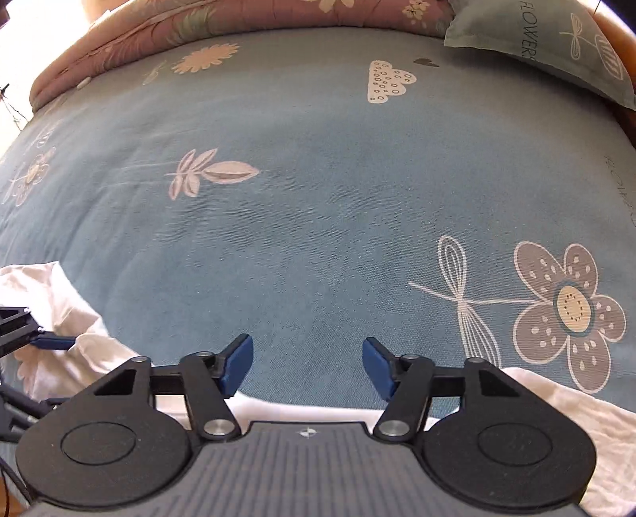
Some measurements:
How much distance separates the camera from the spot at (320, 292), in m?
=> Estimated at 0.23 m.
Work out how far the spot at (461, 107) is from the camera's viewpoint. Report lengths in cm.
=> Roughly 30 cm from the viewpoint.
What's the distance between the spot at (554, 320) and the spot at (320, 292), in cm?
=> Looks like 21 cm.
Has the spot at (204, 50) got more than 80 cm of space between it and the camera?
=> No
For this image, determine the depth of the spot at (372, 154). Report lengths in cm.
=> About 28 cm.
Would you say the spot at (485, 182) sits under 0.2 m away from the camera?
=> No
